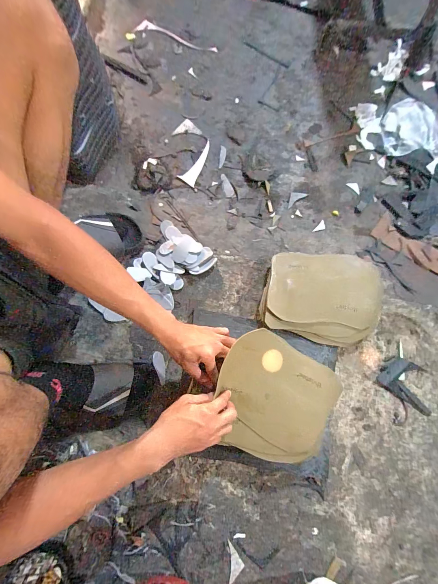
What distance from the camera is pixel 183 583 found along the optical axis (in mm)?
423

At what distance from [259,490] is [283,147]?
907 mm

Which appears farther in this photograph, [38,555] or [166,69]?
[166,69]

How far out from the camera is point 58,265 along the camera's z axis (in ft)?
1.140

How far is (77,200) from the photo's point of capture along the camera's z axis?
2.220 feet

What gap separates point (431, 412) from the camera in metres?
0.543

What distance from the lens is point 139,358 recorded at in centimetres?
56.0

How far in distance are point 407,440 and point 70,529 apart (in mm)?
714

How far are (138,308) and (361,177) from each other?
0.763m

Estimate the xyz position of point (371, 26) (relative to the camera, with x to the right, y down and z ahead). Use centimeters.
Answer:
(45.3, -77.1, 81.5)

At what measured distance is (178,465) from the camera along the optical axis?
507 mm

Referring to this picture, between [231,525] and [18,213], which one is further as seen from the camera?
[231,525]

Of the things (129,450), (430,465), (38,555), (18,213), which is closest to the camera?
(18,213)

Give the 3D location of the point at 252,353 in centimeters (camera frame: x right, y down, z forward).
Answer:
(6.5, 12.1, 47.4)

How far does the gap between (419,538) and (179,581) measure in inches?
19.50

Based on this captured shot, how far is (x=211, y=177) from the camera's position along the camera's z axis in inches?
30.22

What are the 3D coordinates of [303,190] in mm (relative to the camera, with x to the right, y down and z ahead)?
(248, -285, 765)

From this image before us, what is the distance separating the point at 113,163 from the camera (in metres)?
0.742

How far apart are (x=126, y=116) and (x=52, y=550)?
104.6 centimetres

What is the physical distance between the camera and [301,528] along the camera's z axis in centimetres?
47.5

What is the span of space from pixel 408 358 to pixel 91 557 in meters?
0.782

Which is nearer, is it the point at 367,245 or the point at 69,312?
the point at 69,312

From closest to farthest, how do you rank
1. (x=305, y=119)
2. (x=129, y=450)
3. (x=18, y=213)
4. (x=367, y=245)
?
(x=18, y=213) < (x=129, y=450) < (x=367, y=245) < (x=305, y=119)
